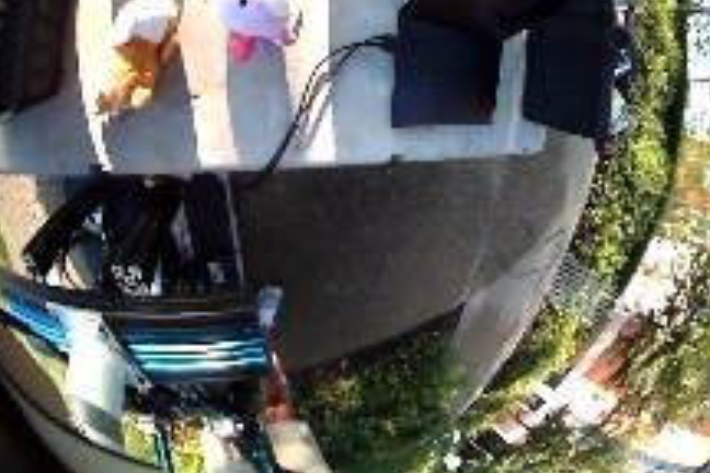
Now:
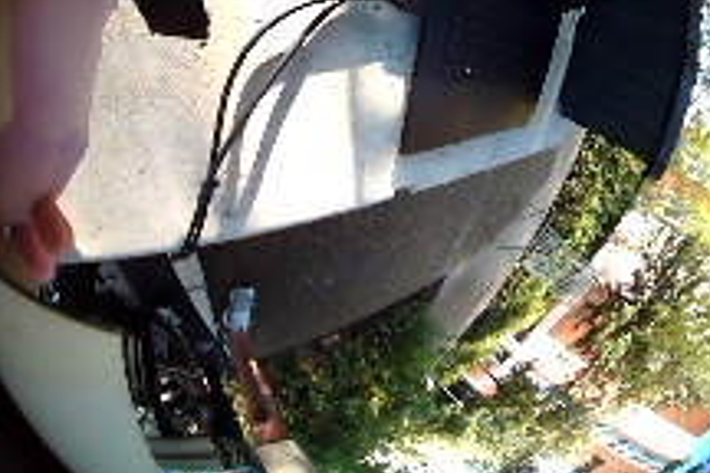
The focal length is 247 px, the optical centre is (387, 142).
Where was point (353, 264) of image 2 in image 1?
[372, 277]
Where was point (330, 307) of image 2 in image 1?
[350, 323]
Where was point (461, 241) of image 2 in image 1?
[477, 267]
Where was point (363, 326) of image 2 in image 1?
[383, 352]
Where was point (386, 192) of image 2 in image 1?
[386, 154]
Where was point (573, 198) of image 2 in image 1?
[594, 228]
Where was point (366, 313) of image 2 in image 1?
[386, 336]
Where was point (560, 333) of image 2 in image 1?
[594, 373]
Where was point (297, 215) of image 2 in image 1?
[334, 156]
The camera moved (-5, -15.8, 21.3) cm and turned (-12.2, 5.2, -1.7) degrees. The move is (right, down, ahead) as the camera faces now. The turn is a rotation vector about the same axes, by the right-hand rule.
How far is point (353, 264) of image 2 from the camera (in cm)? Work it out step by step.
Match in image 1: (372, 277)
Lens distortion: too large to triangulate
Estimated depth ≈ 116.5 cm
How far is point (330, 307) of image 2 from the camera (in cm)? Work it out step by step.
Match in image 1: (350, 323)
Lens distortion: too large to triangulate
Estimated depth ≈ 122.1 cm
